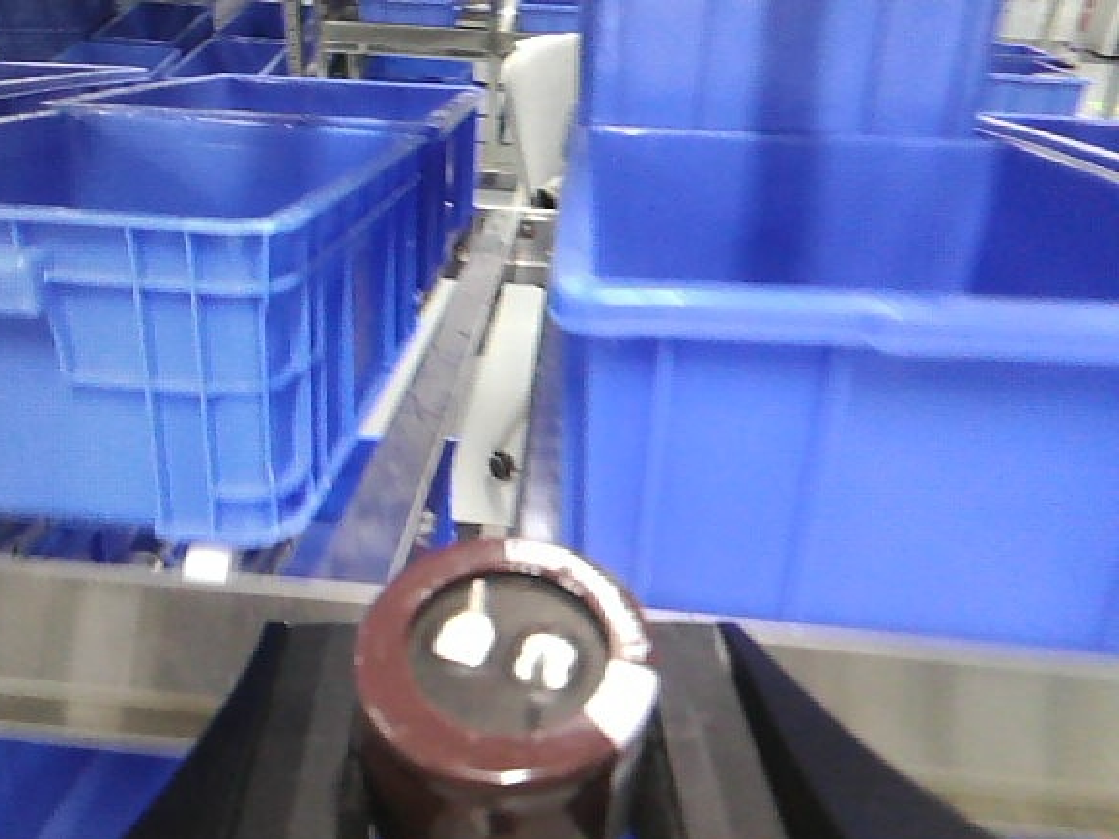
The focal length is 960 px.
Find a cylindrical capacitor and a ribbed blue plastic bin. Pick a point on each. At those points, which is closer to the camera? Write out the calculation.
Cylindrical capacitor: at (507, 681), depth ~ 8.8 cm
Ribbed blue plastic bin: at (167, 310), depth ~ 42.0 cm
Depths: 8.8 < 42.0
Answer: cylindrical capacitor
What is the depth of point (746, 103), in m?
0.757
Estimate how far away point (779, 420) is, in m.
0.381
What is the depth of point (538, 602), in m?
0.095
